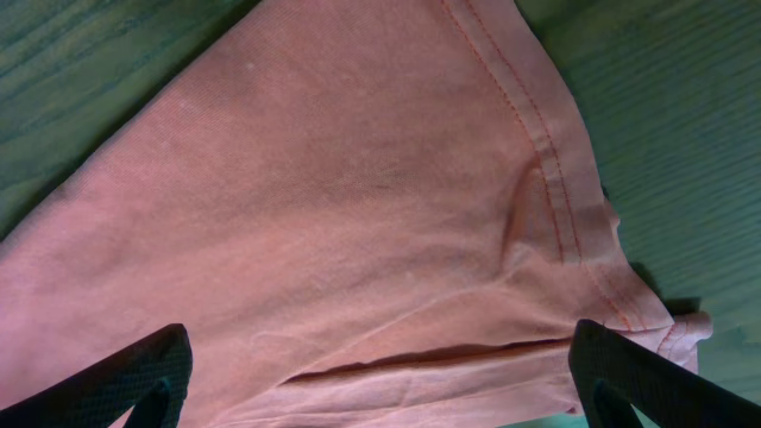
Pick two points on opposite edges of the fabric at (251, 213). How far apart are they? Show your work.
Actual size ≈ 24.6 cm
Edges: (32, 213), (614, 213)
Size in pixels = 614 - 32 = 582 px
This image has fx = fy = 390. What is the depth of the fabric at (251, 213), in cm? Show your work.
Depth = focal length * actual size / size in pixels = 390 * 24.6 / 582 = 16.5 cm
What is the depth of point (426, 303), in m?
0.19
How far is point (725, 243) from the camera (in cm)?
17.9
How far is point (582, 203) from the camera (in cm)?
16.4
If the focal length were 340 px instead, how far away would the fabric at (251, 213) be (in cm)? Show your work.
Depth = focal length * actual size / size in pixels = 340 * 24.6 / 582 = 14.4 cm
